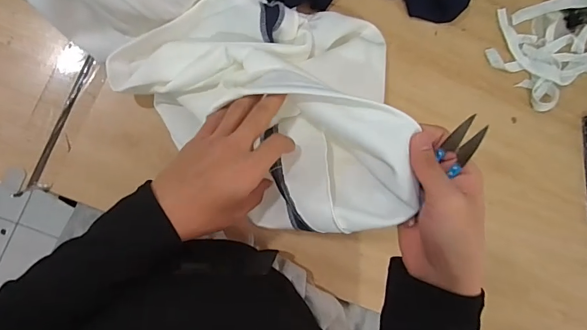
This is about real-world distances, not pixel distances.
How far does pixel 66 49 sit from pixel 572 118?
2.482 ft

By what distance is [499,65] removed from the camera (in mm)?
590

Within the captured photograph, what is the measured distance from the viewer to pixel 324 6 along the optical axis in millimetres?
537

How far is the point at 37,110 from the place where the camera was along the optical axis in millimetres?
471

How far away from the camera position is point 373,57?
49.7 cm

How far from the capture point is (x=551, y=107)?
0.62 m

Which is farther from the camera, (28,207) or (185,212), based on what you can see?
(28,207)

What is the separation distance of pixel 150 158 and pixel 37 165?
0.459ft

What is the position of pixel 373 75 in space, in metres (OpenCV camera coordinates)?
(0.099, -0.114, 0.482)

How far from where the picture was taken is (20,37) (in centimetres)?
46.3

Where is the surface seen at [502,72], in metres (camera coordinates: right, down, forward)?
(0.314, -0.142, 0.593)

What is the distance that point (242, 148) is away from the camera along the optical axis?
0.37 m

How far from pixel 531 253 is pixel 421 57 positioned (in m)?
0.34

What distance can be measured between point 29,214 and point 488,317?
4.311 feet

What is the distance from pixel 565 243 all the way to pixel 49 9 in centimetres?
77.3

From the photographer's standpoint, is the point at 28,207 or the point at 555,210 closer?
the point at 555,210

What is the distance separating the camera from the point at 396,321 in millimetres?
406

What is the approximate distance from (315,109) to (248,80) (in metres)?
0.08

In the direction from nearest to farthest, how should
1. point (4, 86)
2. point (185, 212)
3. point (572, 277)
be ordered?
point (185, 212) < point (4, 86) < point (572, 277)

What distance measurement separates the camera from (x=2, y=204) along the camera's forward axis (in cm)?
120.1

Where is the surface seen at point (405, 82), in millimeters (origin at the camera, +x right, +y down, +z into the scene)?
(167, -126, 583)

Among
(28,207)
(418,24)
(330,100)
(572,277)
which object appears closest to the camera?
(330,100)

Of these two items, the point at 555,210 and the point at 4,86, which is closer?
the point at 4,86
